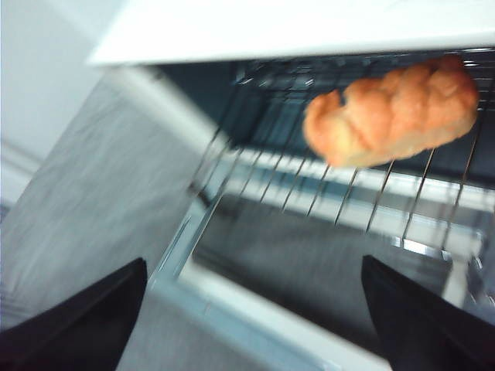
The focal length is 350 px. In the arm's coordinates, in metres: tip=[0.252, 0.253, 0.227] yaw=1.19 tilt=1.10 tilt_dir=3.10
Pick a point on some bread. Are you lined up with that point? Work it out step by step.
Bread: pixel (406, 112)
Spot straight below the gripper: (399, 360)
Error right in the image ≈ 0.062 m
Error up in the image ≈ 0.107 m
Image right, in the arm's axes = (cos(yaw), sin(yaw)) = (cos(1.19), sin(1.19)) = (0.372, 0.928)
Image up, in the arm's axes = (-sin(yaw), cos(yaw)) = (-0.928, 0.372)
Move = error right × image right + error up × image up = 0.062 × (0.372, 0.928) + 0.107 × (-0.928, 0.372) = (-0.076, 0.097) m
Goal = tip + move = (0.252, 0.253) + (-0.076, 0.097) = (0.176, 0.350) m
Length of the move = √((-0.076)² + 0.097²) = 0.123 m
Lined up (within 0.02 m)? 0.123 ≥ 0.02, so no
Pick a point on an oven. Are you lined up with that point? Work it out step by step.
Oven: pixel (260, 263)
Spot straight below the gripper: (399, 360)
Error right in the image ≈ -0.111 m
Error up in the image ≈ 0.095 m
Image right, in the arm's axes = (cos(yaw), sin(yaw)) = (cos(1.19), sin(1.19)) = (0.372, 0.928)
Image up, in the arm's axes = (-sin(yaw), cos(yaw)) = (-0.928, 0.372)
Move = error right × image right + error up × image up = -0.111 × (0.372, 0.928) + 0.095 × (-0.928, 0.372) = (-0.129, -0.068) m
Goal = tip + move = (0.252, 0.253) + (-0.129, -0.068) = (0.123, 0.185) m
Length of the move = √((-0.129)² + (-0.068)²) = 0.146 m
Lined up (within 0.02 m)? 0.146 ≥ 0.02, so no
